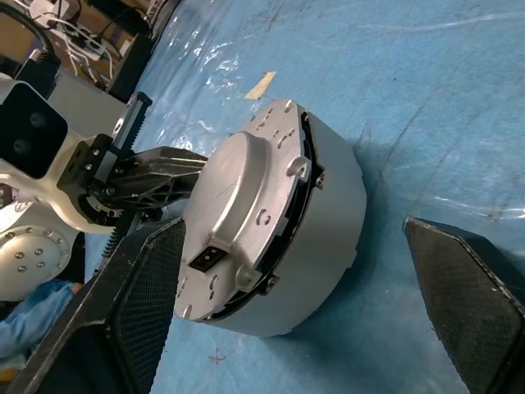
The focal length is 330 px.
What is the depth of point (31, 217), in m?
0.24
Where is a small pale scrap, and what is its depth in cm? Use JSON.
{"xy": [254, 94], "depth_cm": 25.1}
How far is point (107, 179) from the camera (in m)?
0.19
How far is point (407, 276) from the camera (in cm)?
10.5
